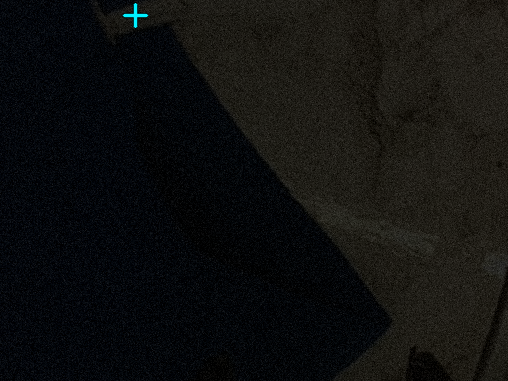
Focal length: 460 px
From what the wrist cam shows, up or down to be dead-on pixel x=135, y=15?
Shift up, then it points at pixel x=135, y=15.
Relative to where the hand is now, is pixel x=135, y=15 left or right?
Confirmed: left.
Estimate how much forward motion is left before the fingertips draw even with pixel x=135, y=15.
Approximately 13.1cm.
